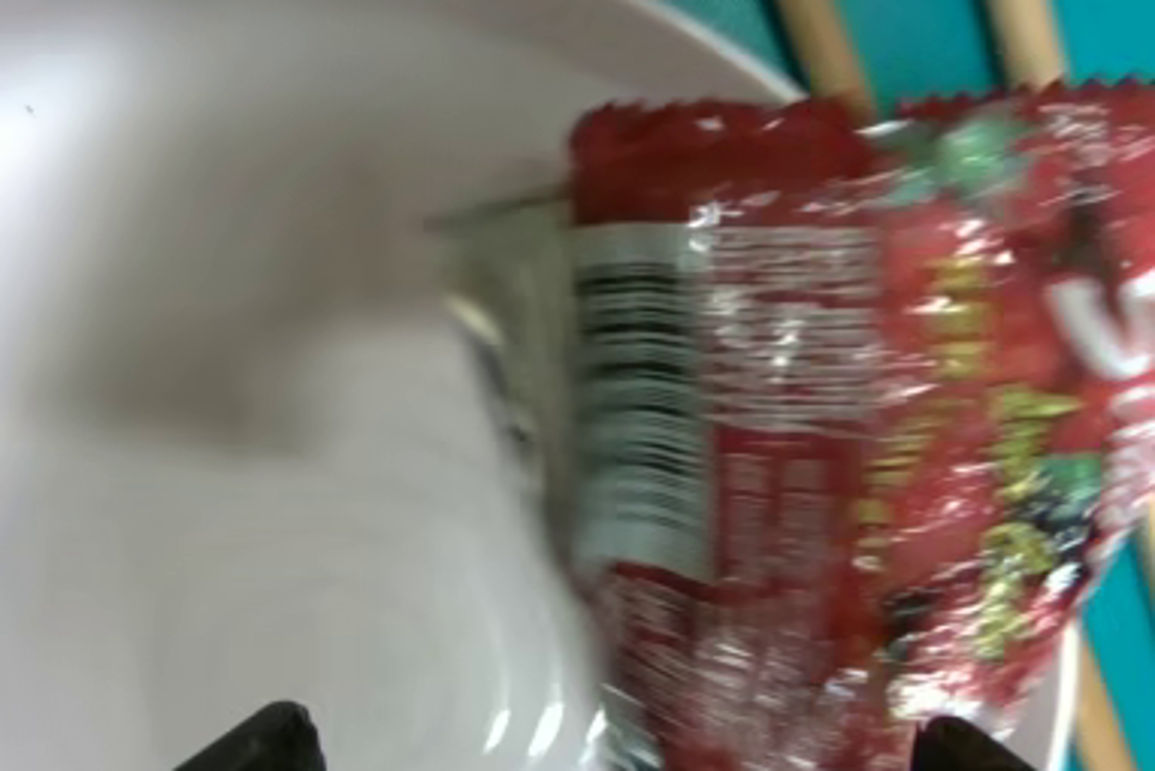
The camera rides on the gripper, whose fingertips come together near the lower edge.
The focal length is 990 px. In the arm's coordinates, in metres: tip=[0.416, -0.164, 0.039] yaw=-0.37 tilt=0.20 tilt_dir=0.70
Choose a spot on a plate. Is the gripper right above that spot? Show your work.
Plate: pixel (83, 485)
Going straight down, the gripper lands at: (586, 583)
Gap right in the picture ≈ -0.063 m
Gap up in the picture ≈ 0.015 m
Picture right, in the arm's axes = (cos(yaw), sin(yaw)) = (cos(-0.37), sin(-0.37)) = (0.932, -0.362)
Picture up, in the arm's axes = (-sin(yaw), cos(yaw)) = (0.362, 0.932)
Move = gap right × picture right + gap up × picture up = -0.063 × (0.932, -0.362) + 0.015 × (0.362, 0.932) = (-0.053, 0.037) m
Goal = tip + move = (0.416, -0.164) + (-0.053, 0.037) = (0.363, -0.127) m
Length of the move = √((-0.053)² + 0.037²) = 0.065 m
Lined up (within 0.02 m)? 0.065 ≥ 0.02, so no
